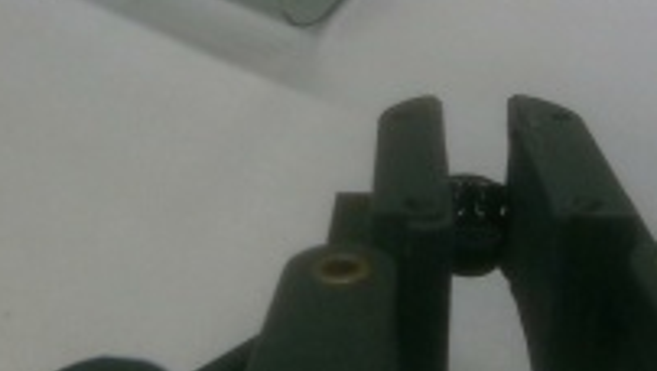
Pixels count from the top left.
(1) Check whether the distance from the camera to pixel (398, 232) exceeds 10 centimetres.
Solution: no
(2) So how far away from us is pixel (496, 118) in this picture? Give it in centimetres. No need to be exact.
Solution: 18 centimetres.
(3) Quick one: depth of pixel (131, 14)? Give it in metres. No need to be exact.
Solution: Somewhere near 0.22 metres.
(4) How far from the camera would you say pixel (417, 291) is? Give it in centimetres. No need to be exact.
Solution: I'd estimate 7 centimetres.
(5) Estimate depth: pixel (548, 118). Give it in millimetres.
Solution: The depth is 90 millimetres.
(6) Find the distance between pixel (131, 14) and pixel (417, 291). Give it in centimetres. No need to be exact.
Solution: Roughly 17 centimetres.
